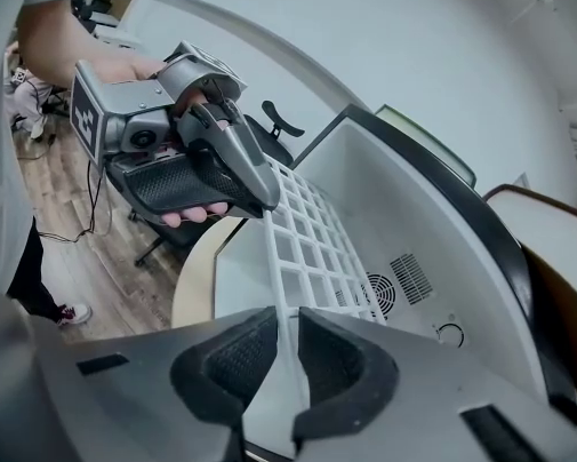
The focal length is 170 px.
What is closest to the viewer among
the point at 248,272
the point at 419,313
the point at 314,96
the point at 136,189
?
the point at 136,189

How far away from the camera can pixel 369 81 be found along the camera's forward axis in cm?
81.5

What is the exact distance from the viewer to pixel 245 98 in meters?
1.186

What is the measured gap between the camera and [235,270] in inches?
16.78

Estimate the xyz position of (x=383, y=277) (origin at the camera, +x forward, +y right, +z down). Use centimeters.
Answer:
(30.0, 18.1, 9.0)

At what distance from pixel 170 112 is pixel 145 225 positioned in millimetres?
1282

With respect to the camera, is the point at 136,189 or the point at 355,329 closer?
the point at 355,329

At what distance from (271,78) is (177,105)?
1442 millimetres

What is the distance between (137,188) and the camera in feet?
0.331

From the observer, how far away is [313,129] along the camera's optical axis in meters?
1.146

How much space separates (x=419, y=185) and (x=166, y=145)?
0.725ft

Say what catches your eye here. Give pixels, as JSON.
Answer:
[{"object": "shelf", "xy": [312, 236]}]

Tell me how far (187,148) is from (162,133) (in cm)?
4.3

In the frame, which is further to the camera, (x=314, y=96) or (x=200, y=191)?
(x=314, y=96)

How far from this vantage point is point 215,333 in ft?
0.231

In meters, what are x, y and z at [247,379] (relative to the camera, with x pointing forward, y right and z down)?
(0.075, -0.022, 0.079)

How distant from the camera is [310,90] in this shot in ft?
3.351

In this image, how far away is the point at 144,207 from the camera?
10.6 cm
